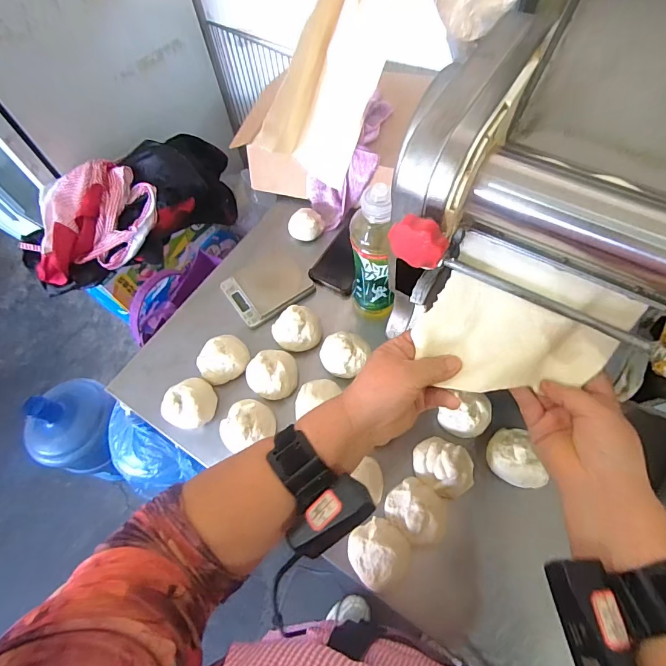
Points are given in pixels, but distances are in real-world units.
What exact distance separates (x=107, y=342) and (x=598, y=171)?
69.78 inches

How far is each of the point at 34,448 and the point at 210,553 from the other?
101.4cm

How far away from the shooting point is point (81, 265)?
82.9 cm

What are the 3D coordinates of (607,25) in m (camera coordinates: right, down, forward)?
(0.229, -0.256, 0.337)

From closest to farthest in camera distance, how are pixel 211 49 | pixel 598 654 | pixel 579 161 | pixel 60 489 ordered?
pixel 598 654, pixel 579 161, pixel 211 49, pixel 60 489

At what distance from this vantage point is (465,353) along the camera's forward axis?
1.195ft

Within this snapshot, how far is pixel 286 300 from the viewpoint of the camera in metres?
0.660

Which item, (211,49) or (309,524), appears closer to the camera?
(309,524)

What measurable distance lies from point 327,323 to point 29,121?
2.440 feet

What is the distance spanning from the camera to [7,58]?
28.60 inches

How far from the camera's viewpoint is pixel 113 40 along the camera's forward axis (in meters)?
0.863

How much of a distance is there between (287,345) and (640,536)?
1.454 ft

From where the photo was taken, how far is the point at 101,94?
2.944 feet

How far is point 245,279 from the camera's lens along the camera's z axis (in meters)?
0.684

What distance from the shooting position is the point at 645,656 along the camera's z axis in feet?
0.822

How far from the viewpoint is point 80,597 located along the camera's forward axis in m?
0.240

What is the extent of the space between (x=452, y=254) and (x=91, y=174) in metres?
0.859

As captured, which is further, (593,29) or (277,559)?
(277,559)

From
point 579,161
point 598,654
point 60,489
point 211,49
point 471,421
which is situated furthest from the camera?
point 60,489

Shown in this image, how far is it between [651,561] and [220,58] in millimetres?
1318

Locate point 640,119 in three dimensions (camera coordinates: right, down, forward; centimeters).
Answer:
(25.1, -17.4, 32.9)

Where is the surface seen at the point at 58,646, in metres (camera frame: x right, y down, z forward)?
(-0.138, 0.159, 0.204)

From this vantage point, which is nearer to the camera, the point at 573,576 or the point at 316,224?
the point at 573,576
